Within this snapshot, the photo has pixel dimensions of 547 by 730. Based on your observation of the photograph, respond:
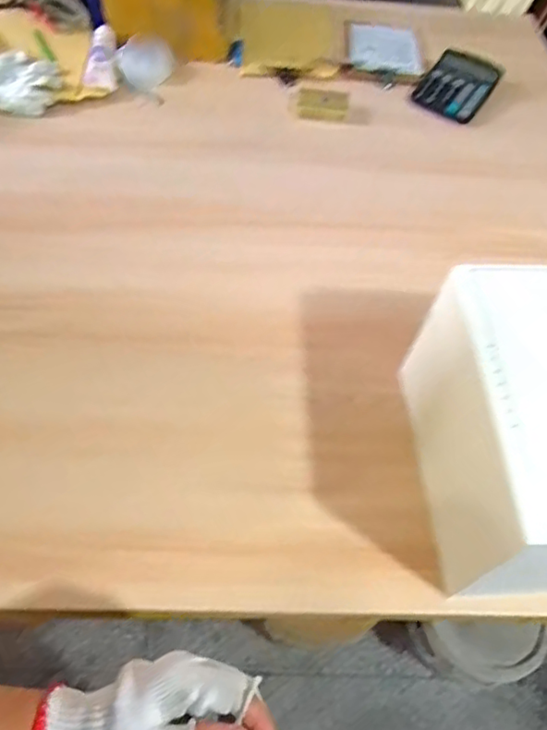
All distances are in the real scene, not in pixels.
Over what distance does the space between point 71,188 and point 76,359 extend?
31.1 centimetres

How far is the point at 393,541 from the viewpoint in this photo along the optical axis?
58.3 cm

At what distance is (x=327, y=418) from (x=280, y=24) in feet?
2.61

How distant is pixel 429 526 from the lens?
1.931ft

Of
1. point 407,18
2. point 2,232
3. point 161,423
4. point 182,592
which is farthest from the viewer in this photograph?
point 407,18

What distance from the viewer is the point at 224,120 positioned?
94.1 cm

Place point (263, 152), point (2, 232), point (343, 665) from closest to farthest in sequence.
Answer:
1. point (2, 232)
2. point (263, 152)
3. point (343, 665)

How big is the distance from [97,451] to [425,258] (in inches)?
19.46

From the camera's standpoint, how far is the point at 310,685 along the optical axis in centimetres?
122.6

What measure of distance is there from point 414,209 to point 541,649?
0.84m

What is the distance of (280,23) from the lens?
3.448ft

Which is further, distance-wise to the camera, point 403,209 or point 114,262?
point 403,209

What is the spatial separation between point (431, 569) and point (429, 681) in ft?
2.77

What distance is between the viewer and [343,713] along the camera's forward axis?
1.20 m

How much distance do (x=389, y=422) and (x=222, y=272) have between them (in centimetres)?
30.0

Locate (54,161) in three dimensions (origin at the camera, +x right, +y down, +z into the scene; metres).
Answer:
(-0.337, -0.313, 0.877)

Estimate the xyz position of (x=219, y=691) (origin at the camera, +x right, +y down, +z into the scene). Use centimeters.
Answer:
(-3.3, 19.9, 34.8)

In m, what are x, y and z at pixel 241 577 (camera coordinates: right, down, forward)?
(-0.031, 0.207, 0.556)

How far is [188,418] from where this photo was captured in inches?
25.54

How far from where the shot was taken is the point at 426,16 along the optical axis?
1.14 meters

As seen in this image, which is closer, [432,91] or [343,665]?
[432,91]

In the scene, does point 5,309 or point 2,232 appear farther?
point 2,232

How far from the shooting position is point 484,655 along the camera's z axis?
1091 mm
